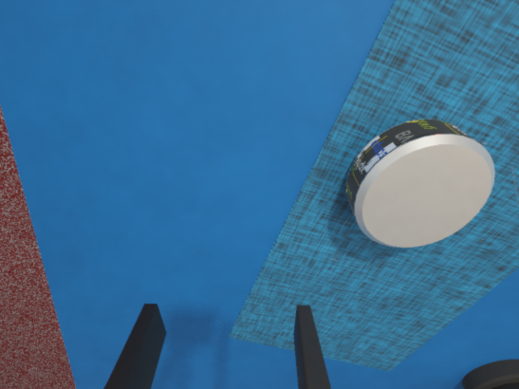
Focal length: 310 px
**left/right distance from the fingertips to the can
In mm, please.**
right 107

**Ignoring left-right and up-down, how far ahead of the fingers along the gripper's pointing direction is the can? In mm, please. Digits only.**
114

**What's the sideways correction so the jaws line up with the spot at pixel (188, 28)? In mm, please.**
left 32

**What advance is still needed to bring the fingertips level with the spot at pixel (188, 28)? In mm, please. Digits only.**
150

**Which way should the end effector shift to line up with the spot at pixel (21, 174), left or right?**
left

**After going 200 mm forward, am I still short of the spot at pixel (21, 174)?**
no

